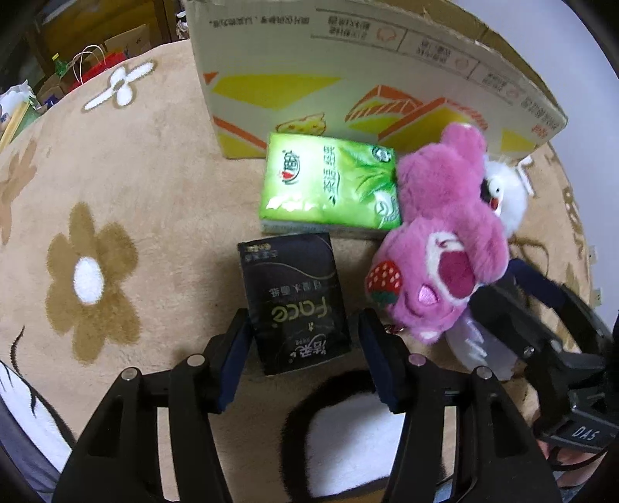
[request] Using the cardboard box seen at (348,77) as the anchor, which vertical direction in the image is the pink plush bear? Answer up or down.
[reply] Down.
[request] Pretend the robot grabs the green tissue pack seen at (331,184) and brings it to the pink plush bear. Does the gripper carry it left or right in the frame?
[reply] Right.
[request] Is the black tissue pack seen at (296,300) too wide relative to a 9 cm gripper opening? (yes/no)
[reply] No.
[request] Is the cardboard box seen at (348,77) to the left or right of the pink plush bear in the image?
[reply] Left.
